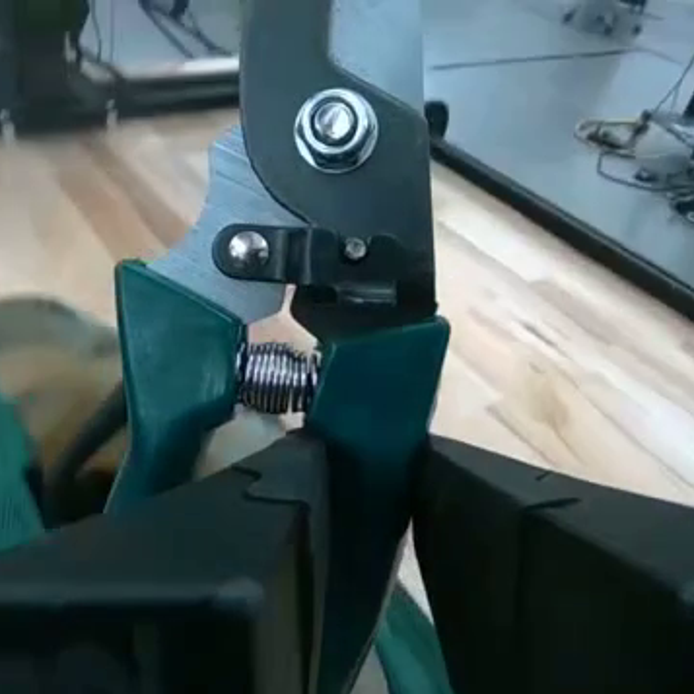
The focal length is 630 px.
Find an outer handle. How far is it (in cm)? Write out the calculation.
Pixel: (181, 337)
Endpoints: (124, 387), (235, 391)
Size in pixels = sqrt((235 - 124)^2 + (391 - 387)^2) = 111 px
Real size: about 1.8 cm
Distance from the camera = focal length * real size / size in pixels = 630 * 1.8 / 111 = 10.2 cm
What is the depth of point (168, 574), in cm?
4.1
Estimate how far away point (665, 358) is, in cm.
49.1
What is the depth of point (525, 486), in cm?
6.9
